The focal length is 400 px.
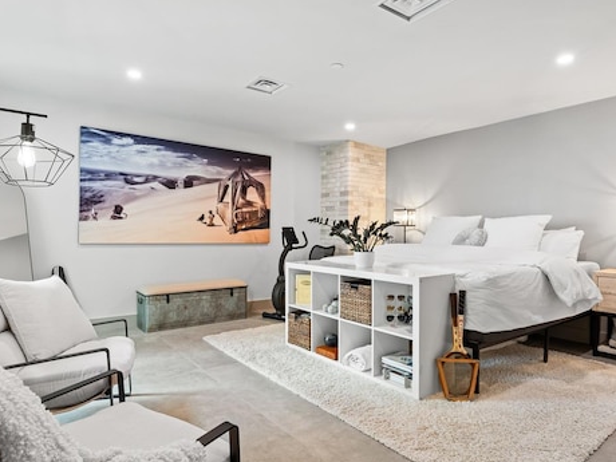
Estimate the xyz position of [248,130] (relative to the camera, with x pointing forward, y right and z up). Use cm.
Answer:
(550, -82, 138)

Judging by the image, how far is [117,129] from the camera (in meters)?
4.58

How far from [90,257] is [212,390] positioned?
99.6 inches

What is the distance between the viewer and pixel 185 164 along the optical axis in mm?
5042

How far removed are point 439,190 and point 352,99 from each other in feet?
6.90

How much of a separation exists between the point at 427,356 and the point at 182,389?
1729 mm

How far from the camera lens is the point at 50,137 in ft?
13.8

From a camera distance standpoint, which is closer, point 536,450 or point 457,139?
point 536,450

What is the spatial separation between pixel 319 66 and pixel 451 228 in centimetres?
265

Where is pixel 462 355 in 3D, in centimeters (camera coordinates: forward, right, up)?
(263, 103, -83)

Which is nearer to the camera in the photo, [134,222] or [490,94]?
[490,94]

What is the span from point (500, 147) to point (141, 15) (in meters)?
4.15

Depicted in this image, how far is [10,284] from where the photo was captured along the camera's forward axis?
2.30 metres

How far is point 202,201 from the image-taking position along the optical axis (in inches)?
205

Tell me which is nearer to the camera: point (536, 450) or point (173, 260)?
point (536, 450)

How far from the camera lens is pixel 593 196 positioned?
4.12 m

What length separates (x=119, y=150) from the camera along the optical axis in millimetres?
4594

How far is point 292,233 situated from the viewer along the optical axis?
5055 millimetres

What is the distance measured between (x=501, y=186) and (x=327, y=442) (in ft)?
12.9

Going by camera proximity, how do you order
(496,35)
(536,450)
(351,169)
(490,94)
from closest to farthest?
1. (536,450)
2. (496,35)
3. (490,94)
4. (351,169)

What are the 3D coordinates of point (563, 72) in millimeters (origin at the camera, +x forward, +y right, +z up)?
(3435, 2195, 1357)

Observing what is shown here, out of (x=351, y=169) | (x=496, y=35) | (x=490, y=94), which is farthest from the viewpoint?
(x=351, y=169)

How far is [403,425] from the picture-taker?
89.0 inches
